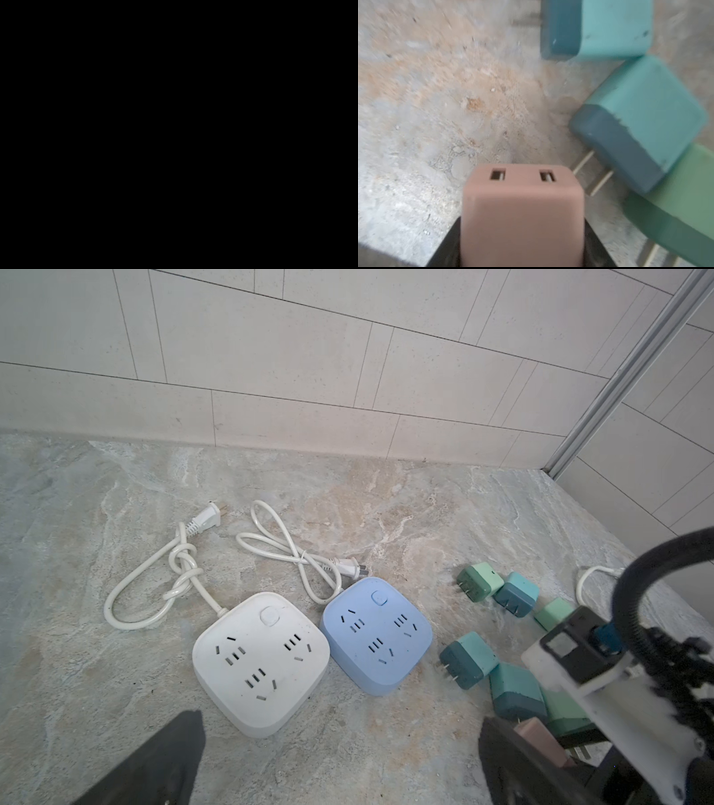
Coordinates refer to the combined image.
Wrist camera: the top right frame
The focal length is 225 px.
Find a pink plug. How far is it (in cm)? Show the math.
Position in the image: (520, 208)
Opposite edges: (460, 224), (584, 226)
Size in pixels = sqrt((584 - 460)^2 + (226 - 224)^2) = 124 px
True size: about 3.9 cm
Depth = focal length * true size / size in pixels = 225 * 3.9 / 124 = 7.1 cm
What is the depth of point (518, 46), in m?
0.119
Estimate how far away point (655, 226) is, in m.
0.100
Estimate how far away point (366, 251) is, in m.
0.119
